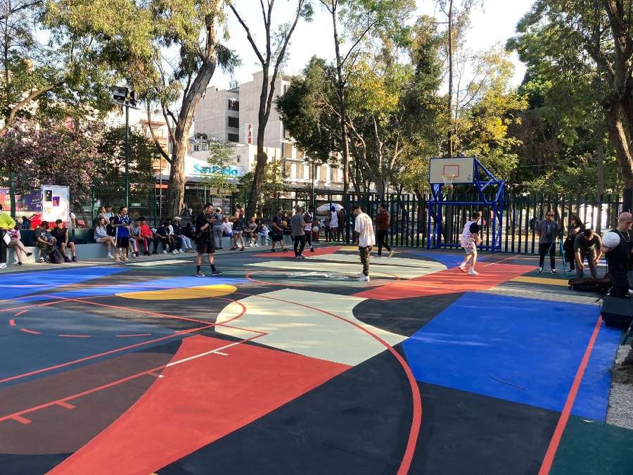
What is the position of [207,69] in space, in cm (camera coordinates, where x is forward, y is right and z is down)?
(2177, -499, -772)

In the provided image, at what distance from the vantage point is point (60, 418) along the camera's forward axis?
4.07m

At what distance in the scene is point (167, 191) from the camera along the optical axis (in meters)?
23.6

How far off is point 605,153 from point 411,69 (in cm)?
1437

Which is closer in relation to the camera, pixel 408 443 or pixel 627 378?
pixel 408 443

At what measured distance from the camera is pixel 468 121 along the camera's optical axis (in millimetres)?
26969

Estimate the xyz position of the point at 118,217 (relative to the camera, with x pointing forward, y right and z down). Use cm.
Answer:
(1605, -670, -67)

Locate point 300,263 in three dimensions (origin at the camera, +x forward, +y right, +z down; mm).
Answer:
(15227, -508, 836)

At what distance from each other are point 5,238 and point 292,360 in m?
11.2

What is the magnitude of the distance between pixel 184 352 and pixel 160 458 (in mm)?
2503

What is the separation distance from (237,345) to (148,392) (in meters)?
1.72

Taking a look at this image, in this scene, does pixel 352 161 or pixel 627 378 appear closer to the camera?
pixel 627 378

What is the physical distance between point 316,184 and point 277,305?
52705 mm

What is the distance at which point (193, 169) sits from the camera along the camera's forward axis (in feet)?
118

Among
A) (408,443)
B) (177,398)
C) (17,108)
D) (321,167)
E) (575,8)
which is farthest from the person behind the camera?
(321,167)

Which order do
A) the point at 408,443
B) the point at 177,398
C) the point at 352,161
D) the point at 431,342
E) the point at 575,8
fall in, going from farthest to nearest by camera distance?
the point at 352,161 → the point at 575,8 → the point at 431,342 → the point at 177,398 → the point at 408,443

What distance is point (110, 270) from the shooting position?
43.2 feet

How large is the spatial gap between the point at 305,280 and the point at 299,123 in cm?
1979

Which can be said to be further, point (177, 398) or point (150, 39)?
point (150, 39)

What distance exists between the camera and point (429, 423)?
13.6ft

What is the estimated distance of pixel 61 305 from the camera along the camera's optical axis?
8.47 m

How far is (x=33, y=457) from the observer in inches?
135

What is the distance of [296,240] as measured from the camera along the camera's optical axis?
55.5 ft
